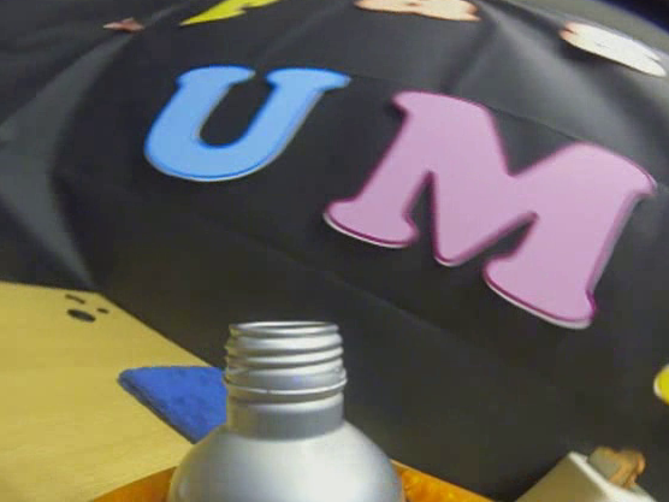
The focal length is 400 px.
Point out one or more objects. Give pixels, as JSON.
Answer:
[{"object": "water bottle", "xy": [283, 489]}]

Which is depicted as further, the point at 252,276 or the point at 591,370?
the point at 252,276

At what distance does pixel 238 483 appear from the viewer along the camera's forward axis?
0.065 metres

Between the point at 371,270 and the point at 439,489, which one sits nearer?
the point at 439,489

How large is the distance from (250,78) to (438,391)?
58.1 centimetres

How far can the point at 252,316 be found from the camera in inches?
21.25

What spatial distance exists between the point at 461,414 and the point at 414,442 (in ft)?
0.276

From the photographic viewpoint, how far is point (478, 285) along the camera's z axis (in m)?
0.455

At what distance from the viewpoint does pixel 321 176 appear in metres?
0.519

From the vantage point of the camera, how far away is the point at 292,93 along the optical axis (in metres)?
0.513

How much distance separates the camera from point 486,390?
440 mm

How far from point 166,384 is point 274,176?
34.2 cm

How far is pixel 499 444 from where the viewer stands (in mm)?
425

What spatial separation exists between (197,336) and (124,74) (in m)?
0.592

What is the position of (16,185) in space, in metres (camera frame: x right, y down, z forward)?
(-0.573, -0.182, 0.517)

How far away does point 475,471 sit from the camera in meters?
0.431

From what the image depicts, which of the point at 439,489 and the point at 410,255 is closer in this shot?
the point at 439,489

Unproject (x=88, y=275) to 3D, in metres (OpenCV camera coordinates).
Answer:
(-0.464, 0.030, 0.614)
